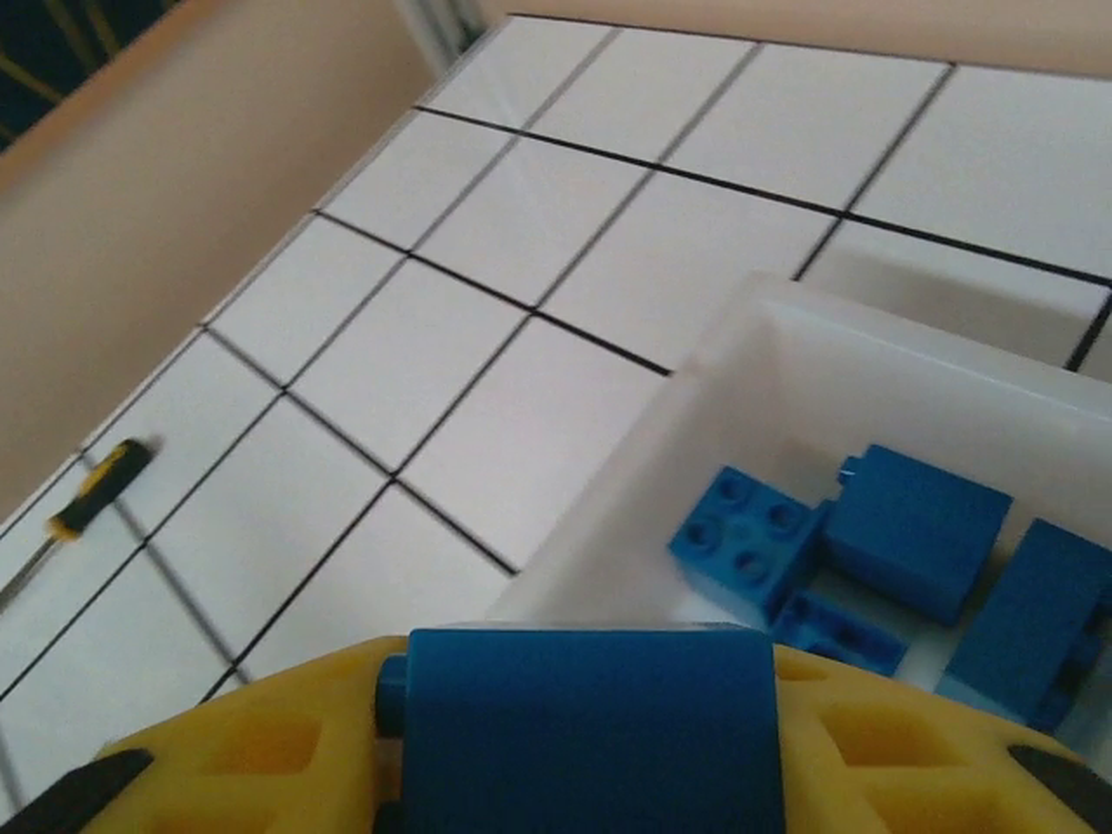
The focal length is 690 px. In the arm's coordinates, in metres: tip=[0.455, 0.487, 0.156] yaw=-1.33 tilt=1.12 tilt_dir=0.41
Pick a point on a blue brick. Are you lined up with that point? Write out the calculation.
Blue brick: pixel (582, 695)
Where the gripper would land if lowered straight down: (570, 677)
Error right in the image ≈ 0.010 m
Error up in the image ≈ -0.010 m
Image right, in the arm's axes = (cos(yaw), sin(yaw)) = (cos(-1.33), sin(-1.33)) = (0.238, -0.971)
Image up, in the arm's axes = (-sin(yaw), cos(yaw)) = (0.971, 0.238)
Move = error right × image right + error up × image up = 0.010 × (0.238, -0.971) + (-0.010) × (0.971, 0.238) = (-0.007, -0.012) m
New position = tip + move = (0.455, 0.487) + (-0.007, -0.012) = (0.448, 0.475) m
Length of the move = √((-0.007)² + (-0.012)²) = 0.014 m
Lined up (within 0.02 m)? 0.014 < 0.02, so yes
